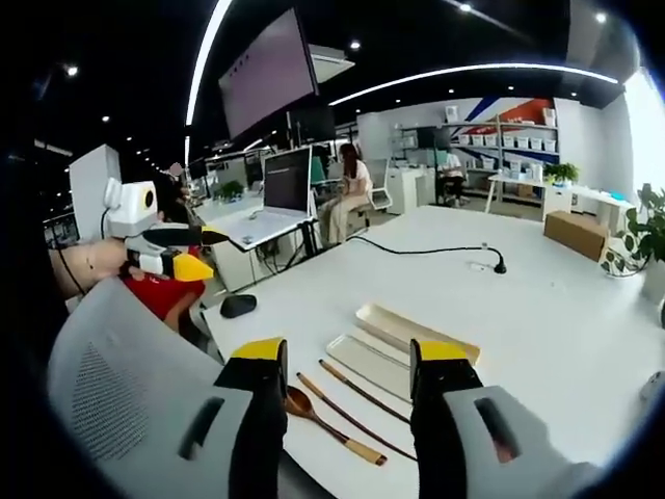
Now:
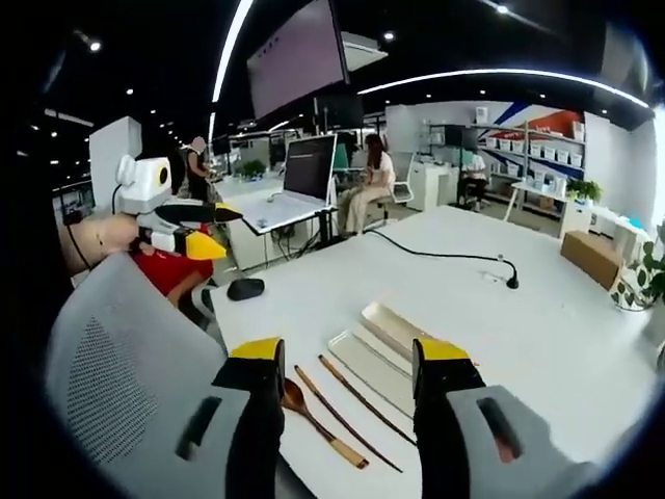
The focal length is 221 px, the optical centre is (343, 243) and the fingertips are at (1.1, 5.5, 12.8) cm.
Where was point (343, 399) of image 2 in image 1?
[349, 400]
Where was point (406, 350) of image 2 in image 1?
[406, 346]
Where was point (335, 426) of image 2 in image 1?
[346, 427]
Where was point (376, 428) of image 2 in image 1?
[390, 424]
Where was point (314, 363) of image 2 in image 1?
[315, 368]
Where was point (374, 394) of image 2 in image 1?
[381, 391]
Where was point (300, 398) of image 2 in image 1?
[308, 404]
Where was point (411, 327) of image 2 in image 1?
[409, 323]
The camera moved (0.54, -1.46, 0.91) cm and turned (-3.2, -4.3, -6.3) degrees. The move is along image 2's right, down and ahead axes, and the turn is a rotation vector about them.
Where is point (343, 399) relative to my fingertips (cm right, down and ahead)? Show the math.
Same point in image 1: (349, 400)
Lens distortion: too large to triangulate
Estimated depth ≈ 25.7 cm
Right of the camera ≈ -0.1 cm
Down from the camera ≈ 22.3 cm
From the fingertips = (right, down, depth) − fingertips = (-0.1, 22.3, 25.7) − (1.1, 5.5, 12.8) = (-1.2, 16.8, 12.9) cm
Between the fingers? no
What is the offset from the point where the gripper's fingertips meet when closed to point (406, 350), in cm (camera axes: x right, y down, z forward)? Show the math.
Same point in image 1: (406, 346)
Lens distortion: too large to triangulate
Estimated depth ≈ 32.0 cm
Right of the camera ≈ 10.3 cm
Down from the camera ≈ 17.6 cm
From the fingertips = (right, down, depth) − fingertips = (10.3, 17.6, 32.0) − (1.1, 5.5, 12.8) = (9.2, 12.1, 19.2) cm
Between the fingers? no
